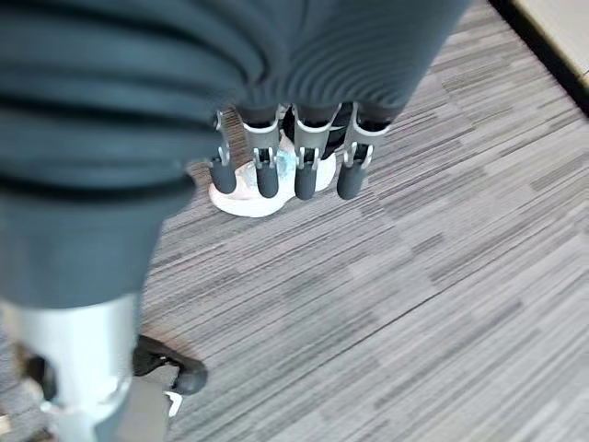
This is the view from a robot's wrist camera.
what is distance of point (419, 280) to the camera
In cm, please. Leave out the unit. 61.7
Tell me the distance between point (350, 416) and point (436, 75). In cm, please. Leave out the unit. 87.6
Work out whether point (386, 166) or point (436, 75) is the more distant one. point (436, 75)
So how far away from us is point (392, 214) in this picture? In cm, please. Leave out the unit. 65.5
What's the camera depth reading for point (141, 385)? In cm, please. Leave out the unit. 33.9
From where this photo was taken, how far away is point (379, 385)? In cm, please. Leave out the unit. 54.5
